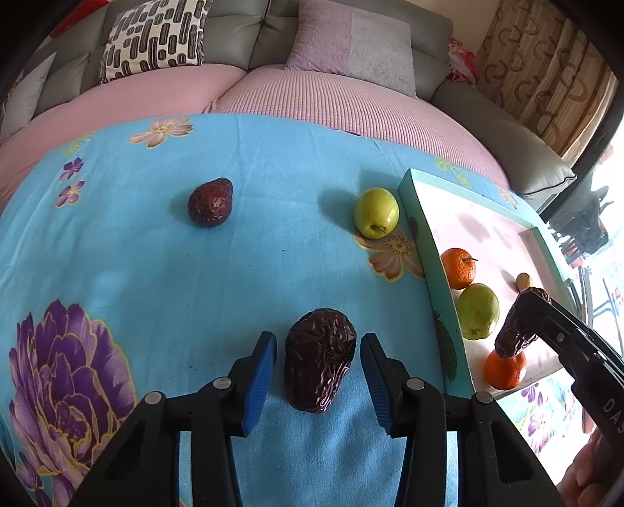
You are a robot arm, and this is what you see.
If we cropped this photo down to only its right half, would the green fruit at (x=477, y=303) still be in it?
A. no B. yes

B. yes

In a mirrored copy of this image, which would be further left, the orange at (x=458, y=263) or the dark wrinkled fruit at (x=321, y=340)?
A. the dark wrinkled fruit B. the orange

B. the orange

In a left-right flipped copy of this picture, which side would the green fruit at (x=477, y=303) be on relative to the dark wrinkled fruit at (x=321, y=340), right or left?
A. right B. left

B. left

